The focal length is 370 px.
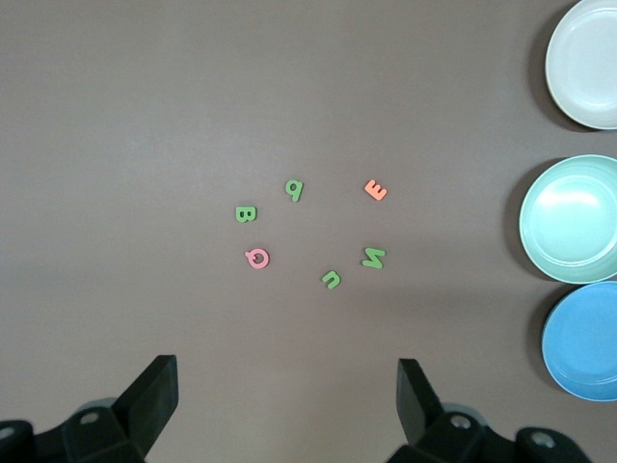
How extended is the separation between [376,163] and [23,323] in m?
0.654

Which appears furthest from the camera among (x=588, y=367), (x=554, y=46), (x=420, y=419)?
(x=588, y=367)

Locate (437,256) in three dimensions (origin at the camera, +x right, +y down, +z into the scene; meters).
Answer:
(0.203, 0.033, 0.602)

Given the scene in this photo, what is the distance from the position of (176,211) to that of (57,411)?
1.369 feet

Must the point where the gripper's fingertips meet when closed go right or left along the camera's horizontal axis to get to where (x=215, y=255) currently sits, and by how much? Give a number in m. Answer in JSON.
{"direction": "left", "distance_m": 0.147}

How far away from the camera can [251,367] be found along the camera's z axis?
2.070 ft

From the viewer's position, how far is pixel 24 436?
9.7 cm

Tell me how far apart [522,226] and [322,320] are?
0.346 meters

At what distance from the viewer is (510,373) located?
618 millimetres

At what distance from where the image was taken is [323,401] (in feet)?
2.078

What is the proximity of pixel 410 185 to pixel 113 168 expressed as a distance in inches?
18.86

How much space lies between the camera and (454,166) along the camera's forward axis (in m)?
0.587

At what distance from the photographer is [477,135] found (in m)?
0.581

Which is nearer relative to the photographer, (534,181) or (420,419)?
(420,419)

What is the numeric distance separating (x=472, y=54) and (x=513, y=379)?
20.80 inches

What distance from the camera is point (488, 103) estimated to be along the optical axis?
0.575 metres

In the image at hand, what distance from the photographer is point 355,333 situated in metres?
0.619

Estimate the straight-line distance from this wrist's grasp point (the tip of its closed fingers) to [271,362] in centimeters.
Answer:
49.2

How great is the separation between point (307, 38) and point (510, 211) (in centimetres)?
41.9

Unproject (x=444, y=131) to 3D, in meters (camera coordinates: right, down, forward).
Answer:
(0.208, -0.162, 0.581)

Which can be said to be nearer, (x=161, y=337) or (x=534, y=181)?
(x=534, y=181)

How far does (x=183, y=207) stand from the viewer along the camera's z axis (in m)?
0.606

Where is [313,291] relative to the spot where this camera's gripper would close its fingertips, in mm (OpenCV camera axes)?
(14, 30, 450)

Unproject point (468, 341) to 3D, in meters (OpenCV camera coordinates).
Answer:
(0.259, 0.176, 0.615)

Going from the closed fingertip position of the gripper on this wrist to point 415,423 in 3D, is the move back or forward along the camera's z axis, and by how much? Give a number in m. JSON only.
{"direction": "back", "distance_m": 0.041}

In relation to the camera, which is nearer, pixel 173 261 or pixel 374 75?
pixel 374 75

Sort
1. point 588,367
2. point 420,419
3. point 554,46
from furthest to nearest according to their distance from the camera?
point 588,367, point 554,46, point 420,419
